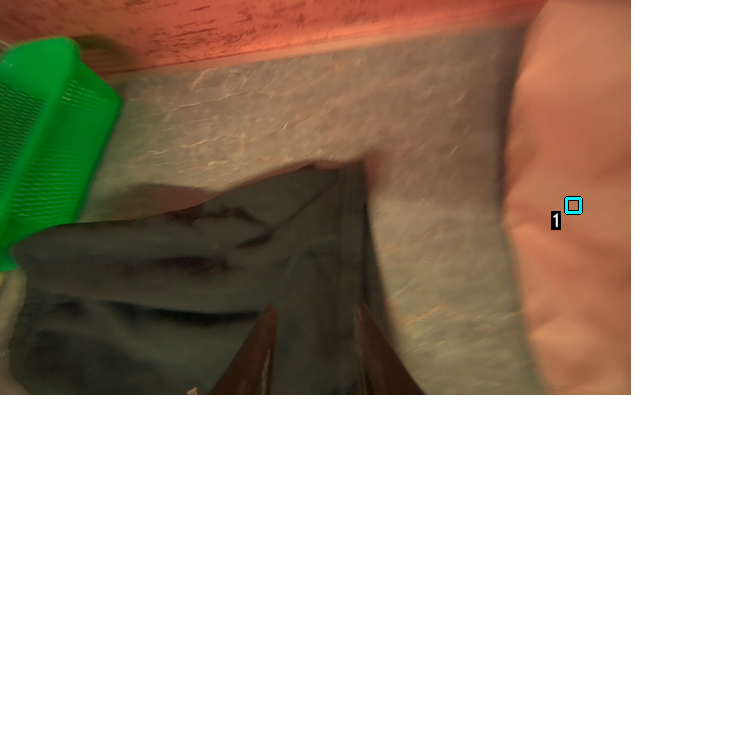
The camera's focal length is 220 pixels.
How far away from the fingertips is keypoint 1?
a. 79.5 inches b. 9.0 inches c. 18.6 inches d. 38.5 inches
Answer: b
